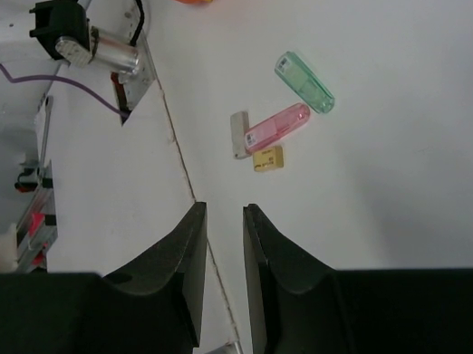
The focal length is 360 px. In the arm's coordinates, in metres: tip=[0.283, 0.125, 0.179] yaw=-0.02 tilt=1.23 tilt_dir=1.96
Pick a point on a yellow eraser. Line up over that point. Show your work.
Yellow eraser: pixel (269, 158)
Going straight down, the gripper lands at: (412, 219)
Offset right in the picture ≈ -0.136 m
Offset up in the picture ≈ 0.067 m
Picture right, in the arm's axes = (cos(yaw), sin(yaw)) = (cos(-0.02), sin(-0.02)) = (1.000, -0.020)
Picture up, in the arm's axes = (-sin(yaw), cos(yaw)) = (0.020, 1.000)
Move = offset right · picture right + offset up · picture up = -0.136 · (1.000, -0.020) + 0.067 · (0.020, 1.000) = (-0.135, 0.070) m
Target = tip + move = (0.283, 0.125) + (-0.135, 0.070) = (0.148, 0.195) m
Length of the move = √((-0.135)² + 0.070²) = 0.152 m
Lined up before the move (within 0.02 m)? 0.152 ≥ 0.02, so no
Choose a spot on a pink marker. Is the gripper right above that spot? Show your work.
Pink marker: pixel (269, 131)
Going straight down, the gripper lands at: (412, 219)
Offset right in the picture ≈ -0.134 m
Offset up in the picture ≈ 0.096 m
Picture right, in the arm's axes = (cos(yaw), sin(yaw)) = (cos(-0.02), sin(-0.02)) = (1.000, -0.020)
Picture up, in the arm's axes = (-sin(yaw), cos(yaw)) = (0.020, 1.000)
Move = offset right · picture right + offset up · picture up = -0.134 · (1.000, -0.020) + 0.096 · (0.020, 1.000) = (-0.132, 0.099) m
Target = tip + move = (0.283, 0.125) + (-0.132, 0.099) = (0.151, 0.224) m
Length of the move = √((-0.132)² + 0.099²) = 0.165 m
Lined up (within 0.02 m)? 0.165 ≥ 0.02, so no
